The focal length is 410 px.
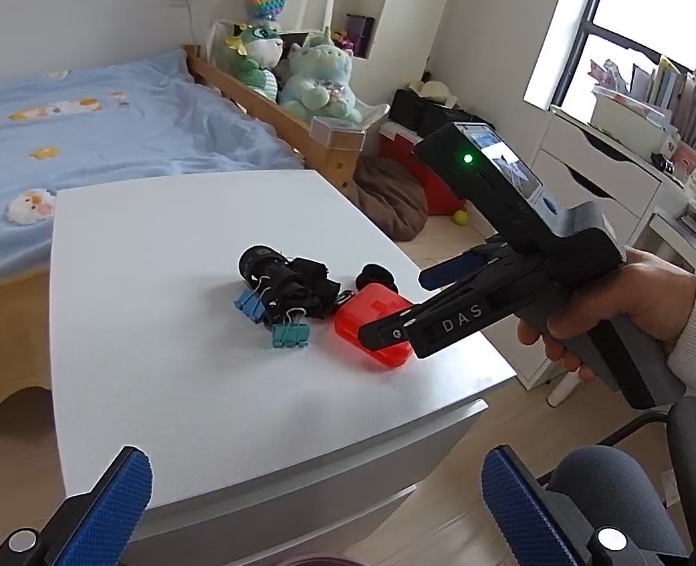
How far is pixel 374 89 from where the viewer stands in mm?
1668

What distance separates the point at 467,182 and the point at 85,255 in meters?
0.308

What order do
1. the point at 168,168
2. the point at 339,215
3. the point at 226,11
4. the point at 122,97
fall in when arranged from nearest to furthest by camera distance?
1. the point at 339,215
2. the point at 168,168
3. the point at 122,97
4. the point at 226,11

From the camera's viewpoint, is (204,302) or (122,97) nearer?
(204,302)

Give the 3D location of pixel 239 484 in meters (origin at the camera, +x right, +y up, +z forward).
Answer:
(-0.058, -0.108, 0.198)

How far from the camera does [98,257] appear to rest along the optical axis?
1.016 feet

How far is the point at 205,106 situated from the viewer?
2.801ft

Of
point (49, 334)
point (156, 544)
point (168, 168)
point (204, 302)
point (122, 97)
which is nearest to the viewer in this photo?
point (156, 544)

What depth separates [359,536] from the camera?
51.7cm

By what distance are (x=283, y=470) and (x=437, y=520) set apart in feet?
2.027

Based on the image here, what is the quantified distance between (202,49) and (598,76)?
1.283 metres

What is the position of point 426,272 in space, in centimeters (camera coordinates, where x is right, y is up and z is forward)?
(6.5, 0.9, 33.7)

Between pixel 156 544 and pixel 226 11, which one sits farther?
pixel 226 11

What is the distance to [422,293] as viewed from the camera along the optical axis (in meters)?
0.388

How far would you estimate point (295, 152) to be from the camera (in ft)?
2.166

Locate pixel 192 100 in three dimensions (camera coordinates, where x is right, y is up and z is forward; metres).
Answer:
(-0.381, 0.480, 0.928)

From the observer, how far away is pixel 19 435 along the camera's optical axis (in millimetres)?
562

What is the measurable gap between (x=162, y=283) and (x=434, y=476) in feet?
2.261

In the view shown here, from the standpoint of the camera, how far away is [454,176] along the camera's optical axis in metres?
0.201

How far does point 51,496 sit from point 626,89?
1667 mm

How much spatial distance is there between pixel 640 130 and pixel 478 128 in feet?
2.945

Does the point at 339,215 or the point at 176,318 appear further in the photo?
the point at 339,215

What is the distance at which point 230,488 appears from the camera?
196 millimetres
